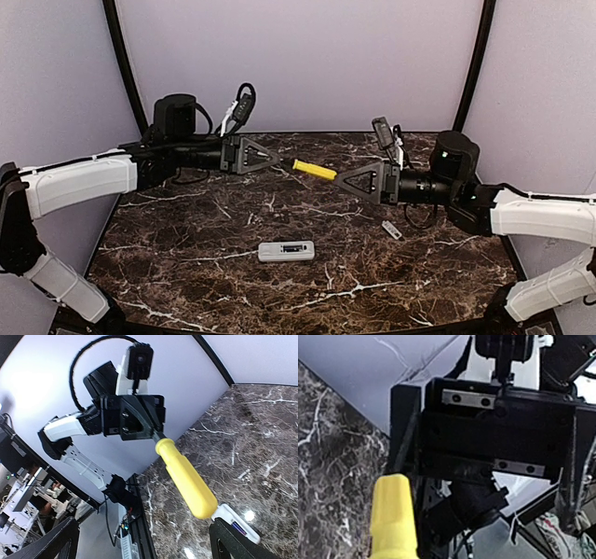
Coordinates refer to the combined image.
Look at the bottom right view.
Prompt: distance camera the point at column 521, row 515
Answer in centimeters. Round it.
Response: about 93 centimeters

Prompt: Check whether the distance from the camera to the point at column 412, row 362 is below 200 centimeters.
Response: yes

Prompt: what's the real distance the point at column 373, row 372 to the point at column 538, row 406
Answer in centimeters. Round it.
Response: about 55 centimeters

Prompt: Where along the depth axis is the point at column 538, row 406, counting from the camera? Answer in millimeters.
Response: about 246 millimeters

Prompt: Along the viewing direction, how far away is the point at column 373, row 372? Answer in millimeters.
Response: about 750 millimeters

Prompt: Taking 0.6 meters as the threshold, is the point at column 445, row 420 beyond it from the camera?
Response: no

